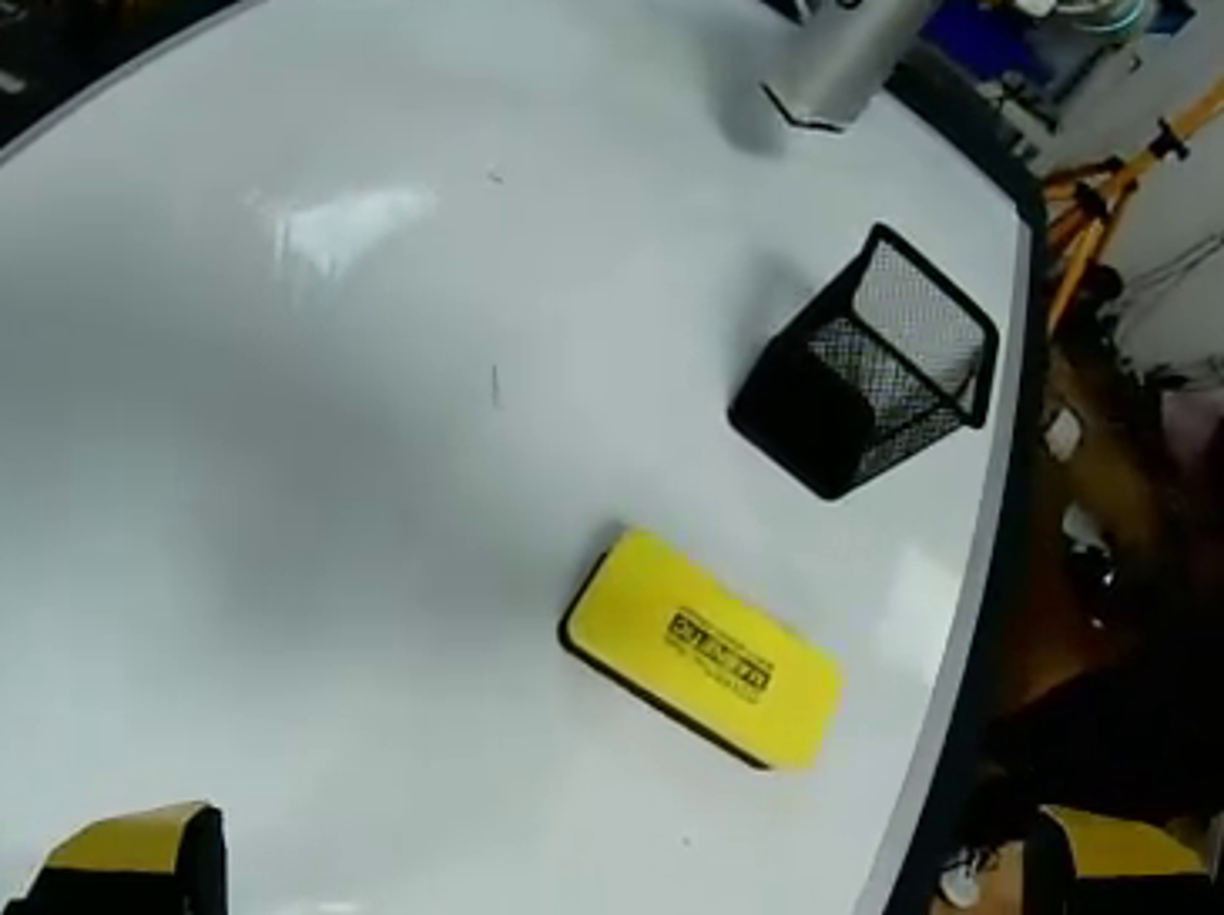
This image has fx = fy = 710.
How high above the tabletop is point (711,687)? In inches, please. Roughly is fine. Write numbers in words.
One inch.
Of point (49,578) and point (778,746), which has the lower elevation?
Point (49,578).
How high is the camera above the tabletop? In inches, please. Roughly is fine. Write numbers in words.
Ten inches.
